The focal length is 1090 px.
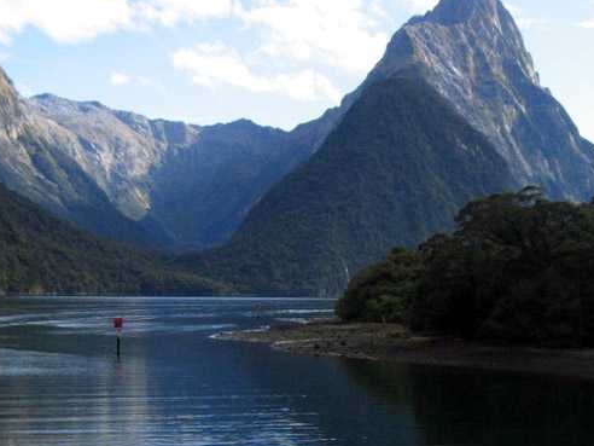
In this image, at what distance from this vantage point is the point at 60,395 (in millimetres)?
75166

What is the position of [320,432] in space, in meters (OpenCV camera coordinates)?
(1.19, 10.68, 55.50)

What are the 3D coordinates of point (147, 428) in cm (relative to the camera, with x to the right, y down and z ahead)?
(-767, 1064, 5703)

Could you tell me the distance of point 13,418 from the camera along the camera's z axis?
60.7 meters

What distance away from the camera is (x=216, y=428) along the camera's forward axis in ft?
188

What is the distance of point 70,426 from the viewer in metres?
58.3

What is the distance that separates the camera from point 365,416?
206ft

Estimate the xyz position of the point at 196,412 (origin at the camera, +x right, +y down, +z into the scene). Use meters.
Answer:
(-5.95, 11.26, 65.12)

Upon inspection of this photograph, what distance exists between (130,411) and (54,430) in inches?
385

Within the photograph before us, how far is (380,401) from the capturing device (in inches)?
2824

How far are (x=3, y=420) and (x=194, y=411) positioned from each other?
11.2m

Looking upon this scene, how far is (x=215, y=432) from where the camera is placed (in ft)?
183

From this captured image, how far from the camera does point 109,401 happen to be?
232 ft

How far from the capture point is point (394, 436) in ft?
175
